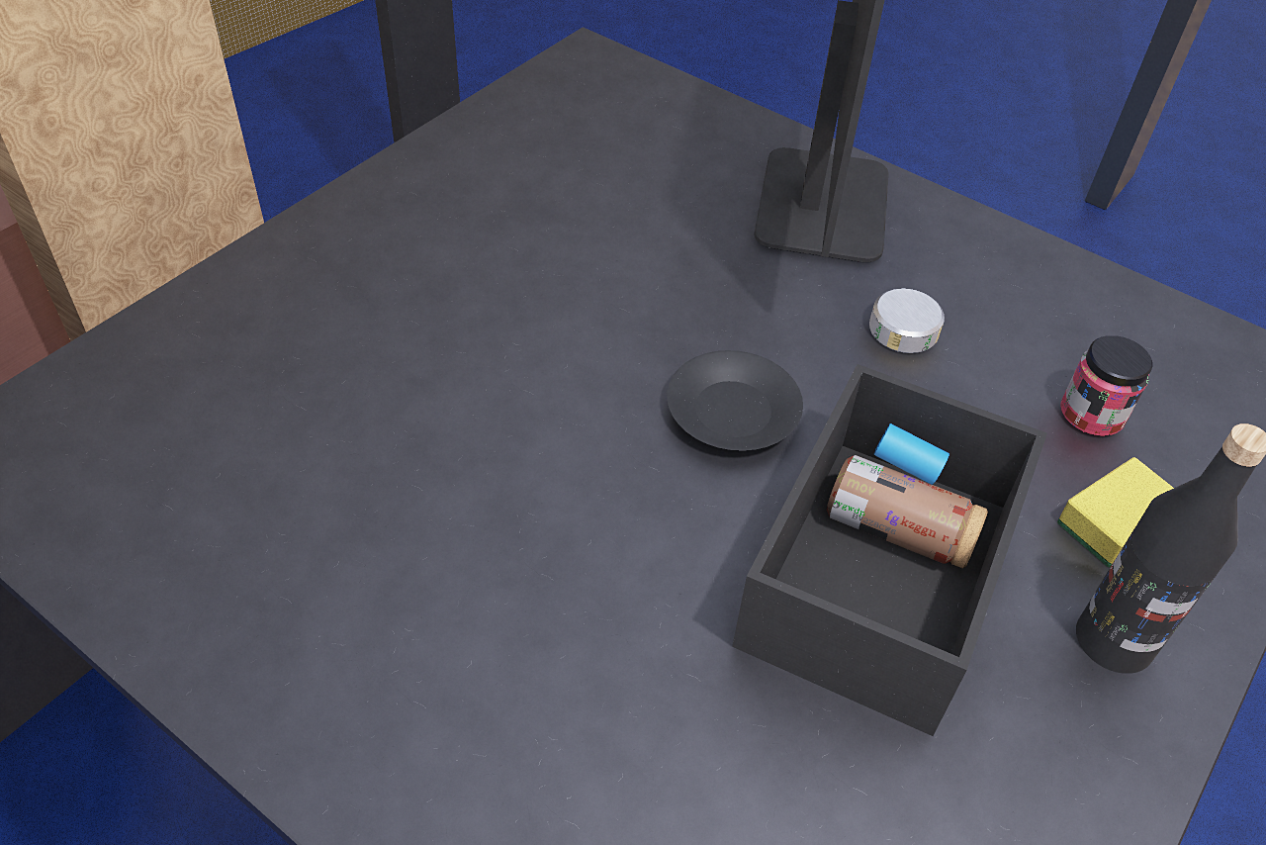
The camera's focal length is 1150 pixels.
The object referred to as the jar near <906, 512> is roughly 14.7 centimetres long.
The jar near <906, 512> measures 6.8 centimetres across.
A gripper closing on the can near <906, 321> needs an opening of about 8.3 centimetres.
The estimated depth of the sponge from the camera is 118.6 centimetres.
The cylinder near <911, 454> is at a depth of 115.1 centimetres.
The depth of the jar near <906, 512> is 113.9 centimetres.
